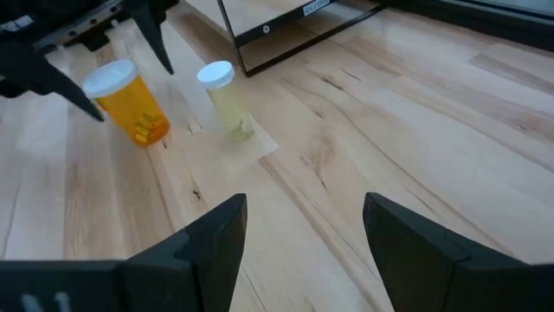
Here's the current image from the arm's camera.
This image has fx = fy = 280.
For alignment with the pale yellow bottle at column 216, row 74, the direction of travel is left.
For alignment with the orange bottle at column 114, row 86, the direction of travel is left.
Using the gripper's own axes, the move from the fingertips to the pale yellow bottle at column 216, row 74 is 2.1 inches left, 1.5 inches up and 4.3 inches forward.
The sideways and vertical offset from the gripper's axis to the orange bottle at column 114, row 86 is 5.4 inches left and 1.2 inches up.
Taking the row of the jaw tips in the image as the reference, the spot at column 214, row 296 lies below it.
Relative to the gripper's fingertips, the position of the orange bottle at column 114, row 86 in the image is higher.
